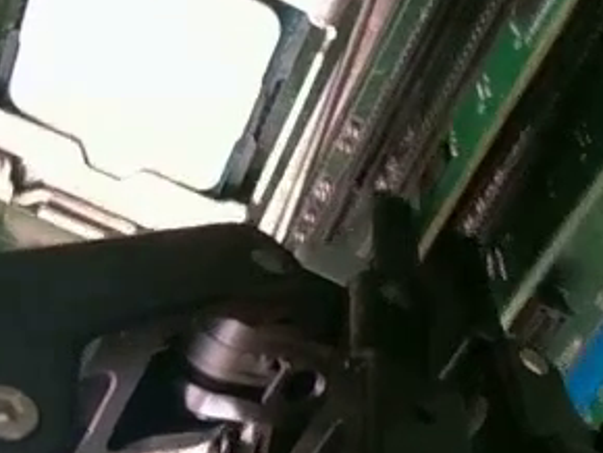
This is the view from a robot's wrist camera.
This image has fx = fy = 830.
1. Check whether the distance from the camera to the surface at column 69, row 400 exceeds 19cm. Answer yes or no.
No.
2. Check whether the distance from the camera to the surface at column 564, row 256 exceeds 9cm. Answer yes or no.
Yes.
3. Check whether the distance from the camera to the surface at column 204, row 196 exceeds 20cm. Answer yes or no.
No.
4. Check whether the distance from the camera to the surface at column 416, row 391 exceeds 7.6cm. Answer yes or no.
Yes.
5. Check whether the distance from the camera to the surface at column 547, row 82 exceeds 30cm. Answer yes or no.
No.
